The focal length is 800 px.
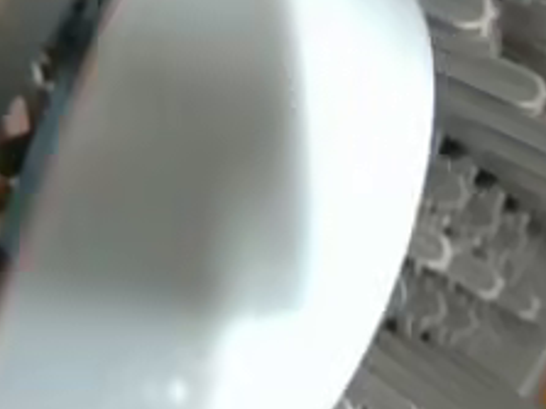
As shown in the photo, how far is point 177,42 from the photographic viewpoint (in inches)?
3.61

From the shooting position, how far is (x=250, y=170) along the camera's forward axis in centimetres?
9.7

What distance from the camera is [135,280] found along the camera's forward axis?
0.09 metres

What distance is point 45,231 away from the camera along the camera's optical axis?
0.09 metres

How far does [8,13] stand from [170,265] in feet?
0.12

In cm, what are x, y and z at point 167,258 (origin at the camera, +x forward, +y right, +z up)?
(9.5, -1.3, -0.6)

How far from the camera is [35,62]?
0.317 ft

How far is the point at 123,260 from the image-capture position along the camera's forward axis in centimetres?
9.3

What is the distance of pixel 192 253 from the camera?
0.314ft

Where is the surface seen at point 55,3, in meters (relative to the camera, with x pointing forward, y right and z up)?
(0.094, -0.027, 0.024)

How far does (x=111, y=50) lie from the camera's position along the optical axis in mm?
89

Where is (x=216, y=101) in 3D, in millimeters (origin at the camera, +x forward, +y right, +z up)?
(94, -7, 12)

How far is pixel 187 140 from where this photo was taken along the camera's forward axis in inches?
3.68
